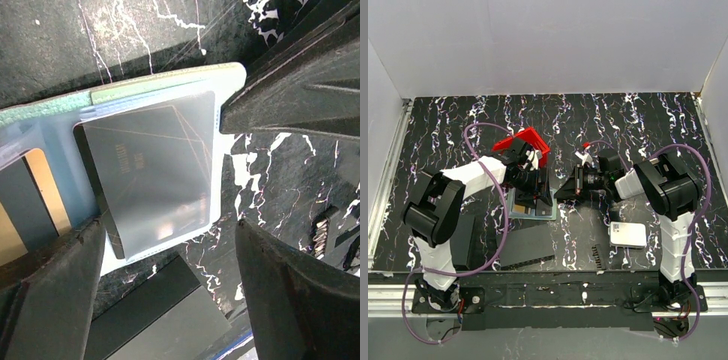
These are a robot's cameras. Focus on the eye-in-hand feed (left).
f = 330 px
Q1. The card holder @ (162, 79) and the grey credit card @ (151, 176), which one is more close to the robot fingers? Answer in JSON.
A1. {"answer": "grey credit card"}

